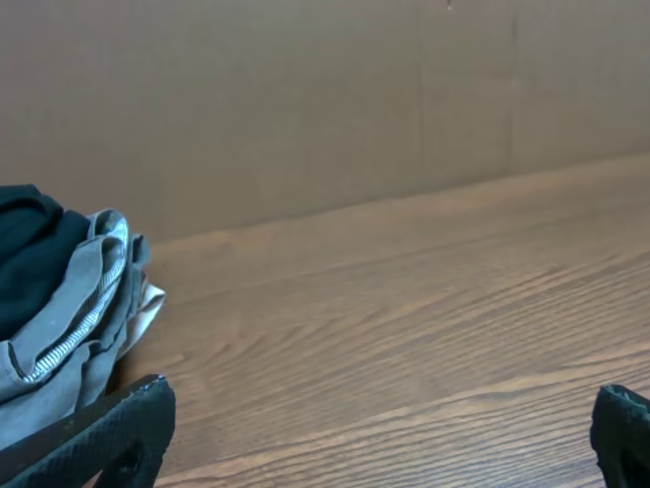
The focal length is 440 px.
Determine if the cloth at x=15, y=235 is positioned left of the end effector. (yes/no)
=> yes
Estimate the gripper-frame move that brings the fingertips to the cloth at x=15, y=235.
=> left 0.290 metres / down 0.071 metres / forward 0.238 metres
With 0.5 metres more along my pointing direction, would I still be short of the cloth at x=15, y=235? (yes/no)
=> no
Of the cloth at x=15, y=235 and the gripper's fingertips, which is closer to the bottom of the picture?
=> the gripper's fingertips
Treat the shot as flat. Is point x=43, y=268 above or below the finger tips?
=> above
